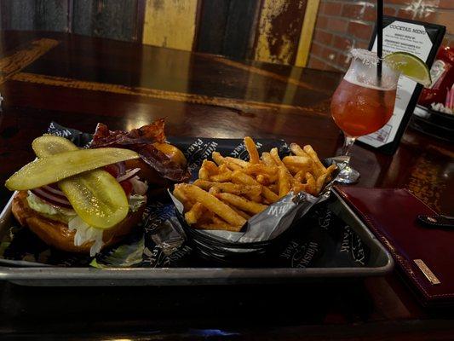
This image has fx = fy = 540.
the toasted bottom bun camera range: 492 mm.
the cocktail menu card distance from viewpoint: 781 mm.
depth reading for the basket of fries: 531 mm.
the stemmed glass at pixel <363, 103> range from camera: 681 mm.
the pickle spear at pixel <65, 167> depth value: 491 mm.
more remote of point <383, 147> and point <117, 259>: Point <383, 147>.
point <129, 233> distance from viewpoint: 532 mm.
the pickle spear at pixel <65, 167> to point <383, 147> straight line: 501 mm.
